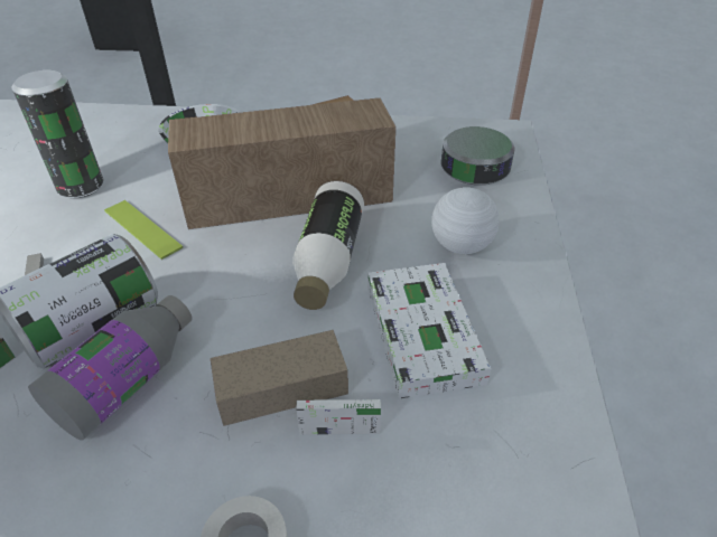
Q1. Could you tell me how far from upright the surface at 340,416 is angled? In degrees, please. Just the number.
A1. 0

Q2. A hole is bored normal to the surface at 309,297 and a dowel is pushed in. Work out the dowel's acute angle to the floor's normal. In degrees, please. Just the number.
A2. 90

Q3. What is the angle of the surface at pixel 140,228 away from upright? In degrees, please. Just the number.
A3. 90

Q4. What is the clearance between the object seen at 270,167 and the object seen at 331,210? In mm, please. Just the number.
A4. 12

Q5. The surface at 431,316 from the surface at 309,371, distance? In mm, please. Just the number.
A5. 121

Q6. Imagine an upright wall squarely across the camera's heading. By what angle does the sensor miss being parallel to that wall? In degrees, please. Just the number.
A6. 43

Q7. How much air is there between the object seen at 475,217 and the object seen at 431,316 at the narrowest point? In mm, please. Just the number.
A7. 24

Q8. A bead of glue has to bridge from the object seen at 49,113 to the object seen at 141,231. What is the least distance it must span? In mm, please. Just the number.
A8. 38

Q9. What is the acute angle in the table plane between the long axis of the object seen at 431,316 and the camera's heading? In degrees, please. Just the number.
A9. 10

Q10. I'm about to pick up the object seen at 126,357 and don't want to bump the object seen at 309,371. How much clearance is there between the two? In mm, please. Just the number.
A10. 37

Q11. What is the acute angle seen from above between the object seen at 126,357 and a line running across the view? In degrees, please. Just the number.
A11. 58

